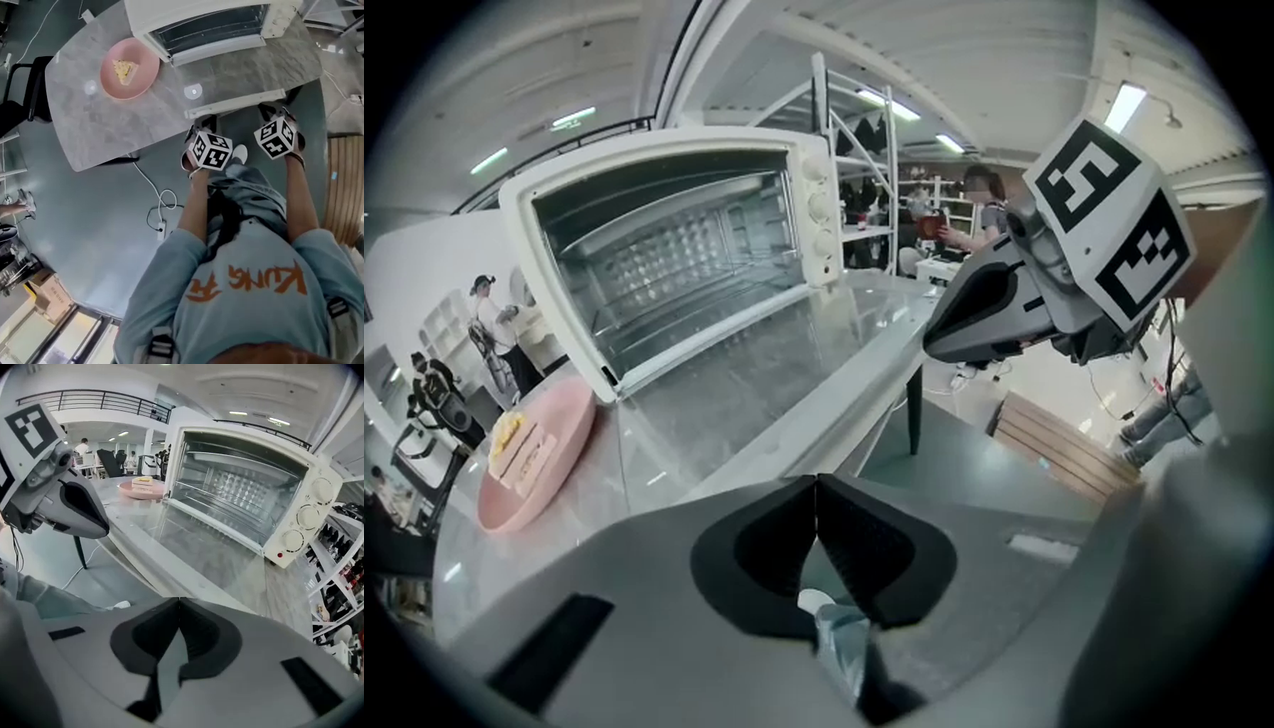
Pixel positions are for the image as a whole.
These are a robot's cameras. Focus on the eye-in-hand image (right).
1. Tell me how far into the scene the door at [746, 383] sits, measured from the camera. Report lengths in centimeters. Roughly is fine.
21 cm
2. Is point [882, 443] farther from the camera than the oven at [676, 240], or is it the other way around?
Point [882, 443]
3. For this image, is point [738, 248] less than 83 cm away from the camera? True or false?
True
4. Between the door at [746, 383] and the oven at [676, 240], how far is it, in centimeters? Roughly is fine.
36 cm
